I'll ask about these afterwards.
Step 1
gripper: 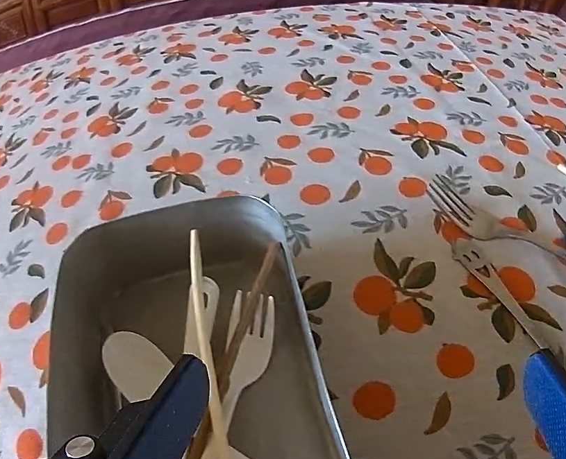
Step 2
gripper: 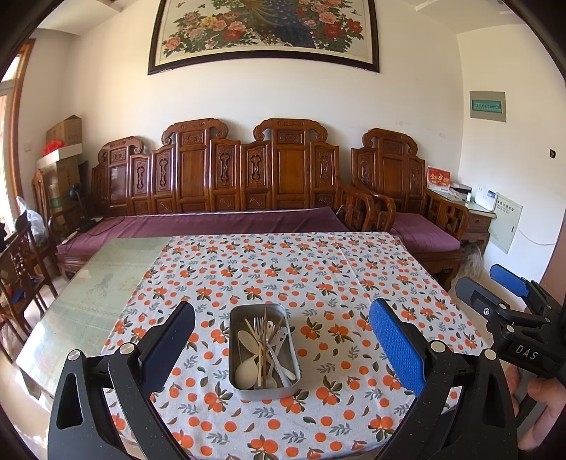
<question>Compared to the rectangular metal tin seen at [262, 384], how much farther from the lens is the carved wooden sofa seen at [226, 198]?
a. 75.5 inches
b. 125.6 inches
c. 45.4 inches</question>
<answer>c</answer>
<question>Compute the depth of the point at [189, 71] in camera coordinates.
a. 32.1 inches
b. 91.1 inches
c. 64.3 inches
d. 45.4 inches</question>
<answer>d</answer>
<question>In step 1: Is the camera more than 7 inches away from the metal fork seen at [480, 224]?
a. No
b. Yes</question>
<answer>b</answer>
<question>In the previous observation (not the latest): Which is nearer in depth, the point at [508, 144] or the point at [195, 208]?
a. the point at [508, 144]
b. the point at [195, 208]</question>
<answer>b</answer>
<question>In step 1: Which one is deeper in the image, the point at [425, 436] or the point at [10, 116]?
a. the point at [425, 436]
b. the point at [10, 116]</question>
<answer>b</answer>
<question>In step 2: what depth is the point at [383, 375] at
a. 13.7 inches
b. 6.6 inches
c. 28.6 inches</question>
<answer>a</answer>
